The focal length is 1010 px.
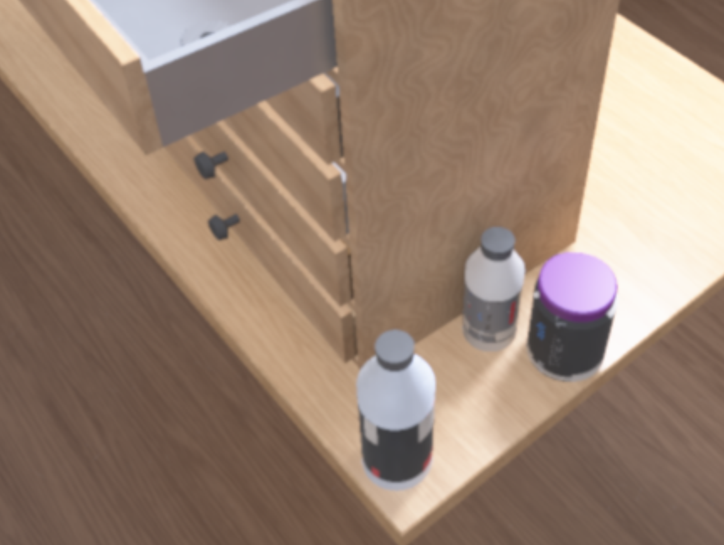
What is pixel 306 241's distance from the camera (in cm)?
90.0

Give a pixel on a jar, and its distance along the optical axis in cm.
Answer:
[571, 317], 88.9 cm

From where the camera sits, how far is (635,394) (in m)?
2.031

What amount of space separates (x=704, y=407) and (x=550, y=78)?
1348 millimetres

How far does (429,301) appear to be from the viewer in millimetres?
967

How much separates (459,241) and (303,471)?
3.707ft

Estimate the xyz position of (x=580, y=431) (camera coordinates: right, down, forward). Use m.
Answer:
(0.427, 0.311, 1.987)

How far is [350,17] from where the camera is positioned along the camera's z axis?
65.6 cm

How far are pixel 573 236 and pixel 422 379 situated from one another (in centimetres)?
32.8

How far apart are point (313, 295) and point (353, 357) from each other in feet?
0.242

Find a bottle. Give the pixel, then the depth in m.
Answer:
(395, 414), 0.814 m

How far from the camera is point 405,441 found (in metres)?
0.845

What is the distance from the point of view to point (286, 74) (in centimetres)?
68.3

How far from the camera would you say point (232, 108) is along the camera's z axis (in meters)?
0.675

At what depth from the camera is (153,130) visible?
0.646 m

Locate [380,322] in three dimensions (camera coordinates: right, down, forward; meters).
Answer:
(0.017, 0.045, 0.936)

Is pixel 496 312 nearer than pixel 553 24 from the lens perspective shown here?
No
